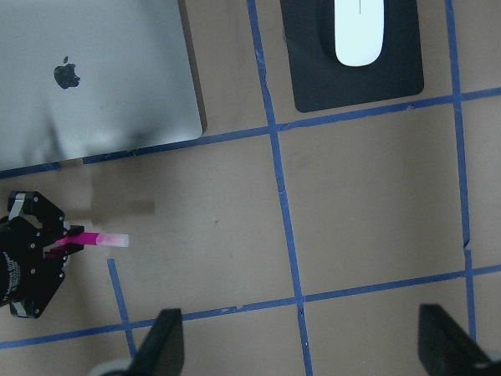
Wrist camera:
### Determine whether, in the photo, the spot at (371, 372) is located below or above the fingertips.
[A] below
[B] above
A

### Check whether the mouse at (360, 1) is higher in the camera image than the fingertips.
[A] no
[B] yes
B

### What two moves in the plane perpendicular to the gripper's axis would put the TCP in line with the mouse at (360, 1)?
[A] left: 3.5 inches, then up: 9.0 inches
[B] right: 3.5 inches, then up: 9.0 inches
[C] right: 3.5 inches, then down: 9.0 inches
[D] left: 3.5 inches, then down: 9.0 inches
B

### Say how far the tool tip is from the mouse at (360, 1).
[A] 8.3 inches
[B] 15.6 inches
B

